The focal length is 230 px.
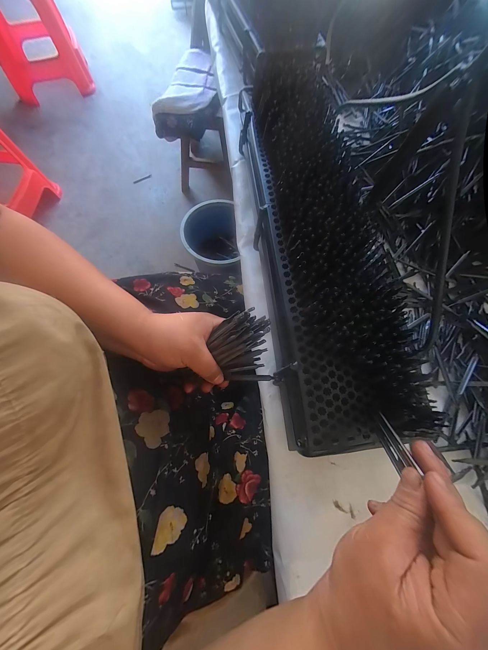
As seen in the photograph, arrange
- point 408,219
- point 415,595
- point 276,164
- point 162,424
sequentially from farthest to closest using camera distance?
point 408,219 → point 276,164 → point 162,424 → point 415,595

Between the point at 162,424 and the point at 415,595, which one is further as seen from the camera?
the point at 162,424

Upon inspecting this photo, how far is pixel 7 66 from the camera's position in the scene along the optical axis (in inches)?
40.66

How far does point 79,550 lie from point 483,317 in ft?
1.795

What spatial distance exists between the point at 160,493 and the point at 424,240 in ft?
1.758

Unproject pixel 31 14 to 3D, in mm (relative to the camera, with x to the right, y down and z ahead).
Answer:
(-972, -1422, 1038)

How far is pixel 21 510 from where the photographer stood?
0.148 metres

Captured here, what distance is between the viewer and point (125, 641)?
5.67 inches

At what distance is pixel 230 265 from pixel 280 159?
0.402m

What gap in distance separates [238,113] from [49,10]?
1158 mm

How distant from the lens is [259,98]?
387 millimetres

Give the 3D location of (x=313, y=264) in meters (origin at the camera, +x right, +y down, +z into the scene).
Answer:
(0.077, -0.068, 0.252)

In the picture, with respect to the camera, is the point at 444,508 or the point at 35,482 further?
the point at 35,482

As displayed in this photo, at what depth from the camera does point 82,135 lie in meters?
1.043

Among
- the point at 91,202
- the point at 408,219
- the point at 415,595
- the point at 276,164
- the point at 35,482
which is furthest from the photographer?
the point at 91,202

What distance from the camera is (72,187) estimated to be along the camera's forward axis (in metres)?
1.017

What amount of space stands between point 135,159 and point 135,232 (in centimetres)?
35.9

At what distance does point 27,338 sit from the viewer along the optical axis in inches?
6.41

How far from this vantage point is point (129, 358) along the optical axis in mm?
268

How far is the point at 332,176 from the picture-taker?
0.296 meters

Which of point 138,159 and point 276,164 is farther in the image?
point 138,159

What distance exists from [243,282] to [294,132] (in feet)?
0.730

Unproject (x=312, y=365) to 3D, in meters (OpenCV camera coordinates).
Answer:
(0.075, 0.045, 0.249)
